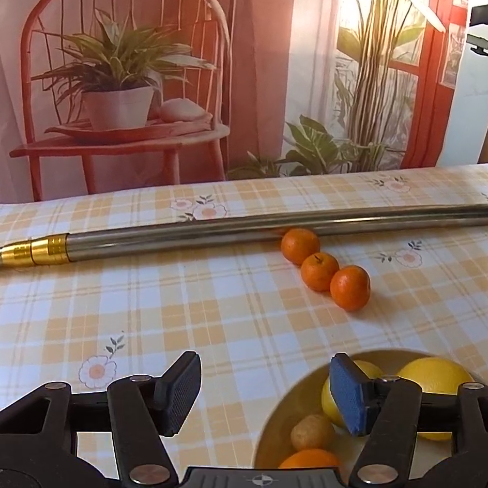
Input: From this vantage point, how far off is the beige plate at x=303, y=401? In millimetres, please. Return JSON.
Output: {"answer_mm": 238}
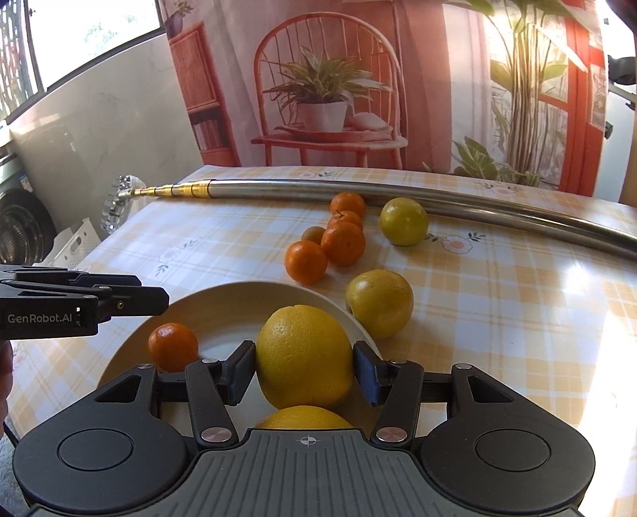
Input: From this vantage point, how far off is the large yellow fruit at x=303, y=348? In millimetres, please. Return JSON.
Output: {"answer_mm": 123}
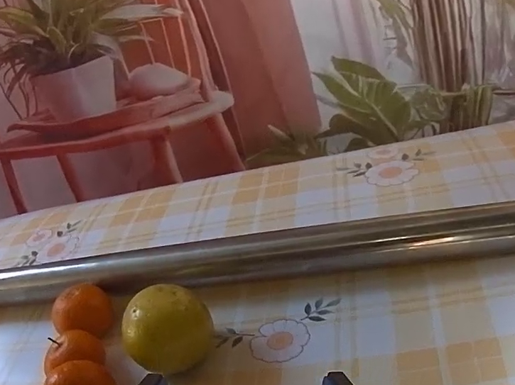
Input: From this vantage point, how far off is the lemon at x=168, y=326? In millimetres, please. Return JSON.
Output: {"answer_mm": 260}
